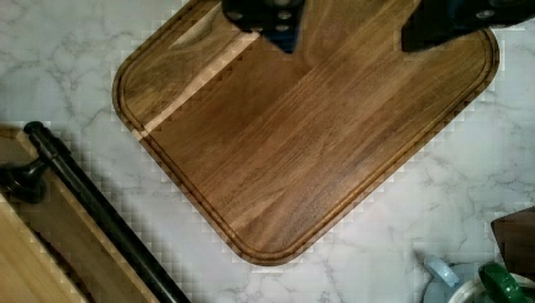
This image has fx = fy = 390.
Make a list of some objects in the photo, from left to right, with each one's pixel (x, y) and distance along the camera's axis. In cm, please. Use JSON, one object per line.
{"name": "wooden drawer", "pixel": [64, 255], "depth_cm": 36.8}
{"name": "wooden cutting board", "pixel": [271, 147], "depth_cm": 45.4}
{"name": "green handled mug", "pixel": [501, 287], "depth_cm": 29.4}
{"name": "wooden cutting board", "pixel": [514, 234], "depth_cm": 42.2}

